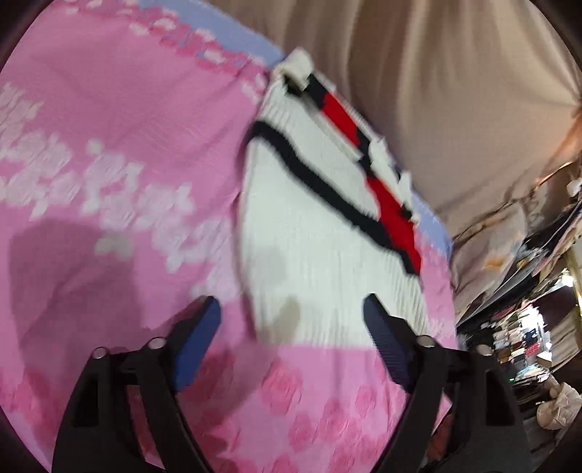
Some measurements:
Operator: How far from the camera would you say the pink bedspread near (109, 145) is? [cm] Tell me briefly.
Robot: 9.6 cm, roughly.
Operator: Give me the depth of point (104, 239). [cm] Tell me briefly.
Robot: 8.4 cm from the camera.
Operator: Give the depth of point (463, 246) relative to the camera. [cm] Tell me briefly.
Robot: Close to 80.8 cm.
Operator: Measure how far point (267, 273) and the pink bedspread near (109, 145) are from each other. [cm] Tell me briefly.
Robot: About 13.6 cm.
